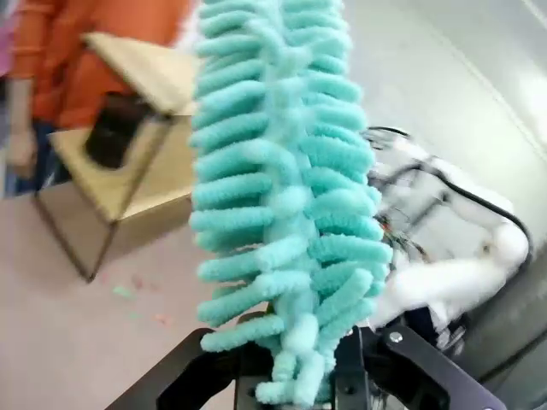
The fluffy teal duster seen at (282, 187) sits 9.5 cm from the camera.
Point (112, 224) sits 37.1 cm from the camera.
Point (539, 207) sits 278.6 cm from the camera.
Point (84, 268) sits 45.9 cm from the camera.
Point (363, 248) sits 9.9 cm from the camera.
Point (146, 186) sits 46.4 cm from the camera.
